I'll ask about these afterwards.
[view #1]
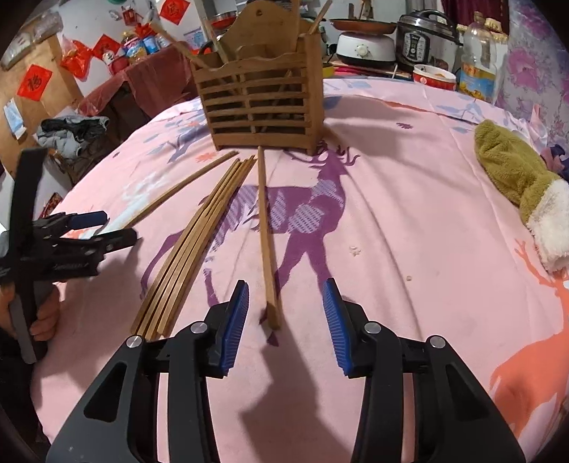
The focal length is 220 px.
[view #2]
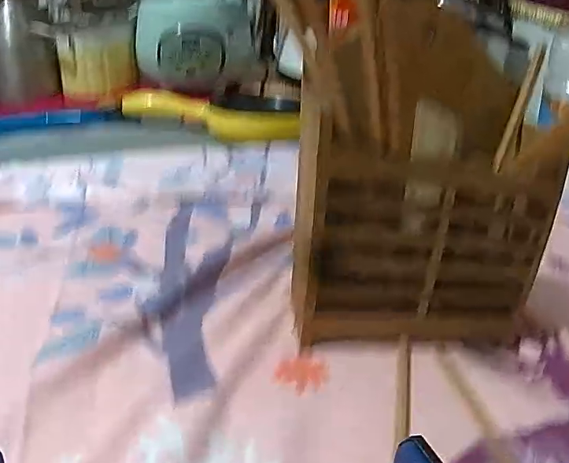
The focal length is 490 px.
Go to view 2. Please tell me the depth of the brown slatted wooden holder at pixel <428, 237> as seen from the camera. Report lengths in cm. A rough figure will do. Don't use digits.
Twenty-five centimetres.
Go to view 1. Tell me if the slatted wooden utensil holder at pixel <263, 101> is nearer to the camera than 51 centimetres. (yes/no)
Yes.
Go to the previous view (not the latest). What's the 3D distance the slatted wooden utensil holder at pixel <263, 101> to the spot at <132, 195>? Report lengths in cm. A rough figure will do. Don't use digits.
Twenty-one centimetres.
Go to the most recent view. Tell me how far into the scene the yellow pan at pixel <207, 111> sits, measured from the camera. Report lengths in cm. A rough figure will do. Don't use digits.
Sixty-five centimetres.
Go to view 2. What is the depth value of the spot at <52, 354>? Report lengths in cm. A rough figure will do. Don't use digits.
Twenty-four centimetres.
